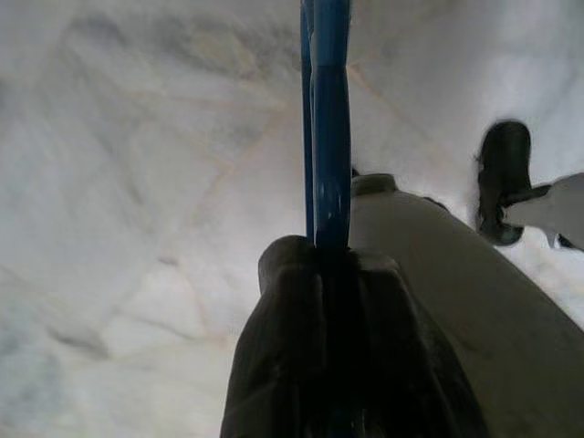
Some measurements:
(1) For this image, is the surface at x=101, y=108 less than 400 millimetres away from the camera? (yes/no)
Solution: no
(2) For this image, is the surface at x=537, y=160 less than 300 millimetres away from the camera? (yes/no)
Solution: no
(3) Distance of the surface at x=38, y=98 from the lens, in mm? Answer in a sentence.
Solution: The surface at x=38, y=98 sits about 576 millimetres away.
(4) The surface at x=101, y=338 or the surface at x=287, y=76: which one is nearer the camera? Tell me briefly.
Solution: The surface at x=287, y=76, by the look of it.
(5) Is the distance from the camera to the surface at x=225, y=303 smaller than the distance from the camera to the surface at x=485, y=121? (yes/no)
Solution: no
